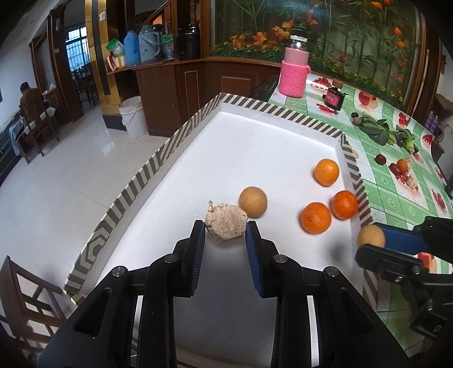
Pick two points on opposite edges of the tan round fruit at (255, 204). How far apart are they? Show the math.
Physical span ≈ 2.7 cm
Endpoints: (243, 190), (263, 212)
Span in pixels = √((263 - 243)² + (212 - 190)²) = 30 px
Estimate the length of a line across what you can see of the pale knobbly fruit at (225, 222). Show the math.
Physical span ≈ 2.7 cm
Endpoints: (222, 242), (228, 204)
Span in pixels = √((228 - 222)² + (242 - 204)²) = 38 px
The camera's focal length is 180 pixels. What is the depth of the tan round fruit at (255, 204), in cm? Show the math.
Depth = focal length × physical span / span in pixels = 180 × 2.7 / 30 = 16.2 cm
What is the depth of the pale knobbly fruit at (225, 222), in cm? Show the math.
Depth = focal length × physical span / span in pixels = 180 × 2.7 / 38 = 12.8 cm
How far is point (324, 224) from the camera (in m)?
0.138
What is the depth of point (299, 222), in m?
0.159
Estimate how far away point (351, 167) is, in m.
0.192
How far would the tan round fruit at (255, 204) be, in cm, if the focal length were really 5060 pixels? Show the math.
Depth = focal length × physical span / span in pixels = 5060 × 2.7 / 30 = 455.4 cm
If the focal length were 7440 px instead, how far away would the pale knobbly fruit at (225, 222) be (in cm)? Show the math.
Depth = focal length × physical span / span in pixels = 7440 × 2.7 / 38 = 528.6 cm
